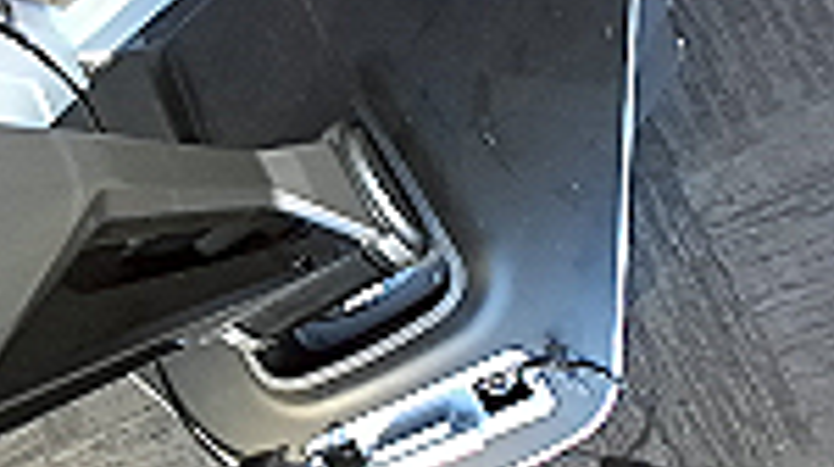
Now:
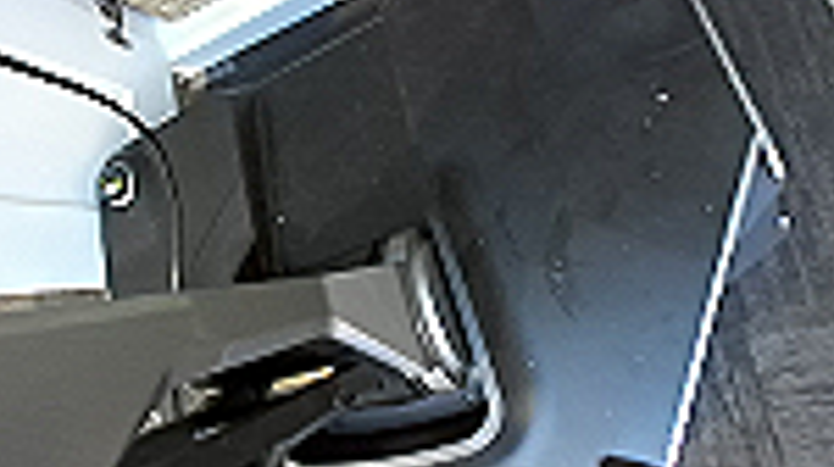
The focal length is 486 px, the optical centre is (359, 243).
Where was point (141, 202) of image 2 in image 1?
hidden
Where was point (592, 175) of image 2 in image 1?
[498, 31]
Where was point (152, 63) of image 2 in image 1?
[56, 52]
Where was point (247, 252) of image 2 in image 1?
hidden
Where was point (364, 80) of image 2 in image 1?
[269, 5]
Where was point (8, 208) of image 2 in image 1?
out of view
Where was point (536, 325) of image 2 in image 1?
[478, 184]
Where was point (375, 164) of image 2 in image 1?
[297, 81]
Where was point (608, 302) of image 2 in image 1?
[538, 144]
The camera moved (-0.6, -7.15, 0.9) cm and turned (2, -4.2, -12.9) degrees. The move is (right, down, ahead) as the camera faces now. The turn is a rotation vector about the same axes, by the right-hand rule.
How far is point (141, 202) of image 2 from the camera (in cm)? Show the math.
In image 1: hidden, so can't triangulate
Estimated depth ≈ 57.8 cm
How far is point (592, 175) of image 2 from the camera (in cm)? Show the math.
In image 1: (498, 31)
Lens distortion: small
With the camera's turn undone = (498, 31) rotated by (-2, 4.2, 12.9) degrees = (578, 86)
Parallax in y = 86 - 175 = -89 px
Pixels from centre = 86 - 243 = -157 px
Depth = (focal length × move down - pixels from centre × move ahead) / parallax = (486 × (-7.15) - (-157) × 0.9) / (-89) = (-3474.9 - (-141.3)) / (-89) = -3333.6 / (-89) = 37.5 cm
